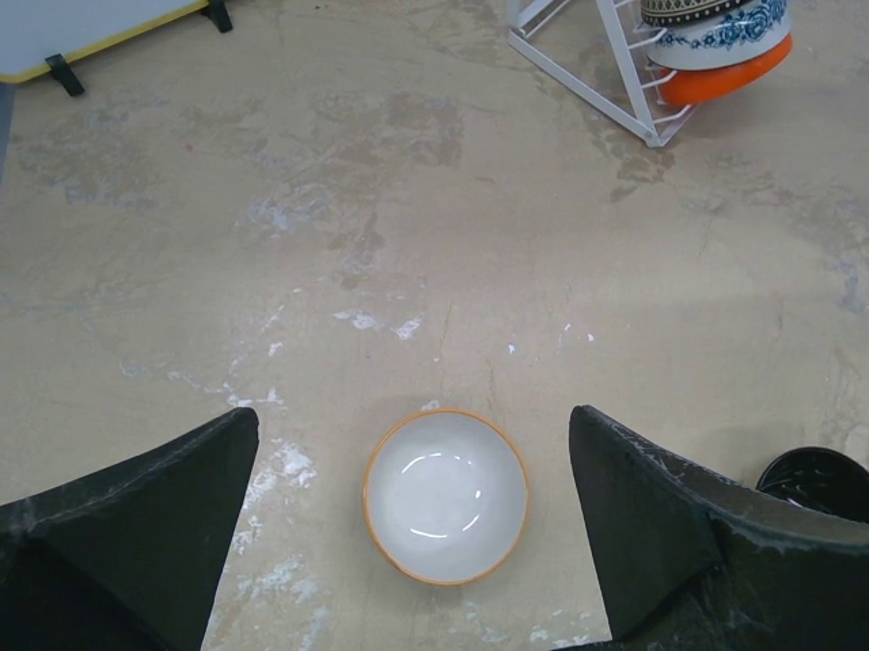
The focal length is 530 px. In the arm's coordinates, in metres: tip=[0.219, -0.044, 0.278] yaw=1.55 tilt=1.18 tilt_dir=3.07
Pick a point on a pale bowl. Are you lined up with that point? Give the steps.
Pale bowl: pixel (446, 497)
Going straight down, the gripper lands at: (384, 479)
Error right in the image: about 0.045 m
Error up in the image: about -0.012 m
Image right, in the arm's axes = (cos(yaw), sin(yaw)) = (cos(1.55), sin(1.55)) = (0.021, 1.000)
Image up, in the arm's axes = (-sin(yaw), cos(yaw)) = (-1.000, 0.021)
Move = error right * image right + error up * image up = 0.045 * (0.021, 1.000) + (-0.012) * (-1.000, 0.021) = (0.013, 0.045) m
New position = tip + move = (0.219, -0.044) + (0.013, 0.045) = (0.232, 0.001) m
Length of the move = sqrt(0.013^2 + 0.045^2) = 0.047 m
Lined up (within 0.02 m)? 0.047 >= 0.02, so no
